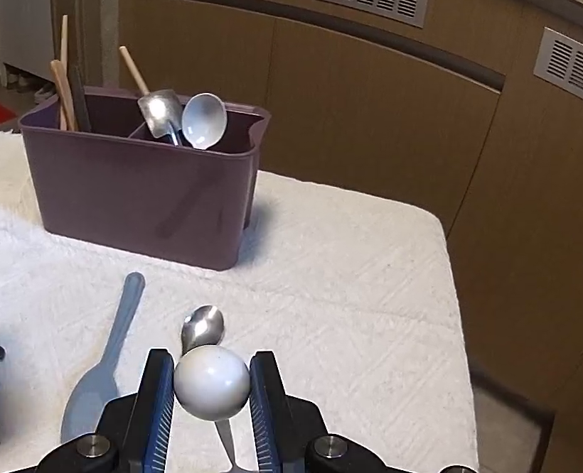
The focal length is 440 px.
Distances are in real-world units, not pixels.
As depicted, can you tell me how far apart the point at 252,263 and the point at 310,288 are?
0.171 ft

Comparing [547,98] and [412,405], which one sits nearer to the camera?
[412,405]

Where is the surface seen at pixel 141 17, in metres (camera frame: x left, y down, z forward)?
(0.357, -0.564, 0.968)

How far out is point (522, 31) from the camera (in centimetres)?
54.8

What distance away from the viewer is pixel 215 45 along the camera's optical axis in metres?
0.891

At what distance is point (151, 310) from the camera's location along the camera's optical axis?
300mm

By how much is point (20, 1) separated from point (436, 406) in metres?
2.151

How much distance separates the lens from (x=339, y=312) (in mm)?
329

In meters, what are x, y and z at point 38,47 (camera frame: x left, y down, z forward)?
(1.085, -0.863, 1.580)

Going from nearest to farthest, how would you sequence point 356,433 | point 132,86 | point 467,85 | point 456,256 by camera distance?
1. point 356,433
2. point 467,85
3. point 456,256
4. point 132,86

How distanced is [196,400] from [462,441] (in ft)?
0.749

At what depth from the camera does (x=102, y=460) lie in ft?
0.211

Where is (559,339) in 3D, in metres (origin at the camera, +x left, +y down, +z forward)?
(-0.531, 0.190, 0.723)

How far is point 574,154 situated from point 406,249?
414 millimetres

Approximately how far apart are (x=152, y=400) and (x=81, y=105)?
0.328m

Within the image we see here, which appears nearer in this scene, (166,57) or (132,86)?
(166,57)

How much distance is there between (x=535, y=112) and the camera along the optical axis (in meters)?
0.595

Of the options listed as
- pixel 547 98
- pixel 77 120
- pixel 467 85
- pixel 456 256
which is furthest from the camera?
pixel 456 256

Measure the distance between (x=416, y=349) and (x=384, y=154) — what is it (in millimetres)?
540

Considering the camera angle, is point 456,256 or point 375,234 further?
point 456,256

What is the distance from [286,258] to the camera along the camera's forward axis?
367mm

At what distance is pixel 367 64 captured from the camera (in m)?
0.725

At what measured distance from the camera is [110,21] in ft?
3.261
